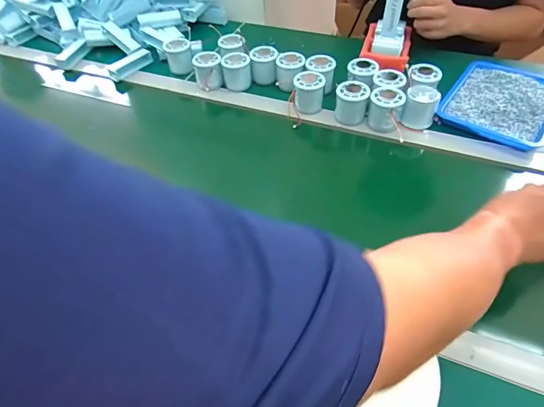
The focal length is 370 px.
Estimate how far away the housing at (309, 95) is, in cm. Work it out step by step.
Endpoints: (309, 70), (309, 114)
True size ≈ 8.2 cm
Size in the image = 114 - 70 = 44 px
Distance = focal length × true size / size in the image = 370 × 8.2 / 44 = 69.0 cm
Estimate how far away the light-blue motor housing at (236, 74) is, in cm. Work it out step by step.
Endpoints: (236, 51), (236, 92)
True size ≈ 8.3 cm
Size in the image = 92 - 51 = 41 px
Distance = focal length × true size / size in the image = 370 × 8.3 / 41 = 74.9 cm
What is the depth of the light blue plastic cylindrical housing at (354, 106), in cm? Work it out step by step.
Endpoints: (352, 80), (352, 126)
True size ≈ 8.3 cm
Size in the image = 126 - 80 = 46 px
Distance = focal length × true size / size in the image = 370 × 8.3 / 46 = 66.8 cm
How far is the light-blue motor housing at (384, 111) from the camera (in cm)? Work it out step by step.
Endpoints: (386, 86), (386, 133)
True size ≈ 8.2 cm
Size in the image = 133 - 86 = 47 px
Distance = focal length × true size / size in the image = 370 × 8.2 / 47 = 64.6 cm
